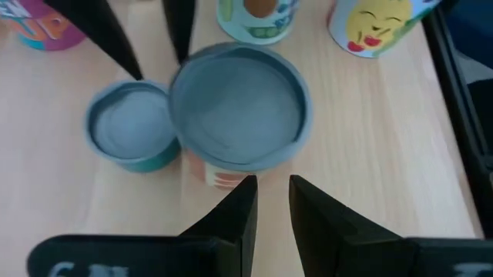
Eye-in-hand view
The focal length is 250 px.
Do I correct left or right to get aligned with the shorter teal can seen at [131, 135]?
Left.

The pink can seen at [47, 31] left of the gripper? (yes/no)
Yes.

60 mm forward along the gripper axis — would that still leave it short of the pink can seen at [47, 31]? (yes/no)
Yes.

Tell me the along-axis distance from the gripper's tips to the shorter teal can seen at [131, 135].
70 mm.

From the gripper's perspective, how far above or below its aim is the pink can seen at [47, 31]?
Up: 70 mm.

